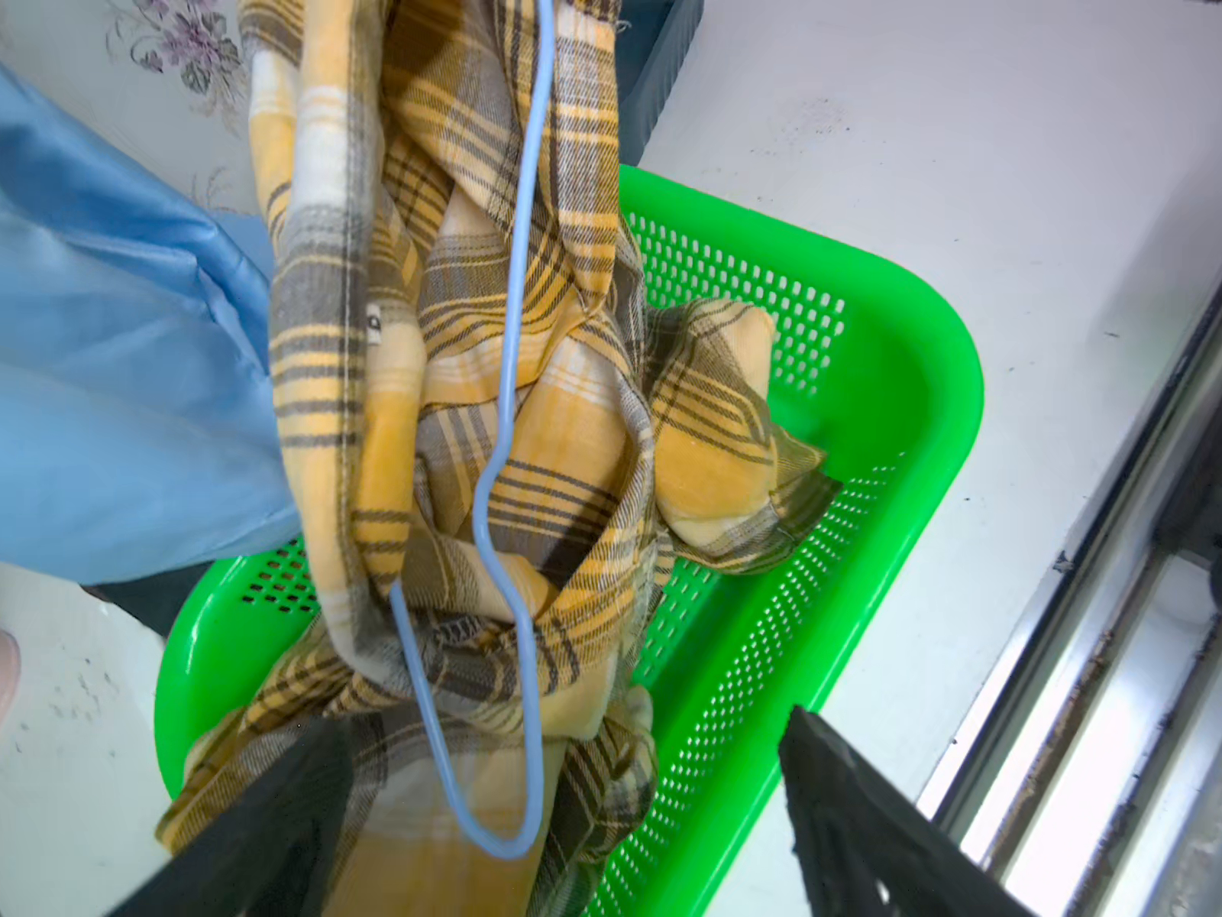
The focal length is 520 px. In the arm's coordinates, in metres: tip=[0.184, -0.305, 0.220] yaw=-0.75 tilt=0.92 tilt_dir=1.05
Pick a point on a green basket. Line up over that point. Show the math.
Green basket: pixel (876, 367)
Spot straight below the gripper: (677, 712)
Offset right in the image: about 0.113 m
Offset up in the image: about 0.142 m
Image right, in the arm's axes = (cos(yaw), sin(yaw)) = (cos(-0.75), sin(-0.75)) = (0.732, -0.682)
Image up, in the arm's axes = (-sin(yaw), cos(yaw)) = (0.682, 0.732)
Move = offset right * image right + offset up * image up = 0.113 * (0.732, -0.682) + 0.142 * (0.682, 0.732) = (0.180, 0.027) m
Goal = tip + move = (0.184, -0.305) + (0.180, 0.027) = (0.364, -0.278) m
Distance to move = sqrt(0.180^2 + 0.027^2) = 0.182 m
Lined up already (within 0.02 m)? 0.182 >= 0.02, so no
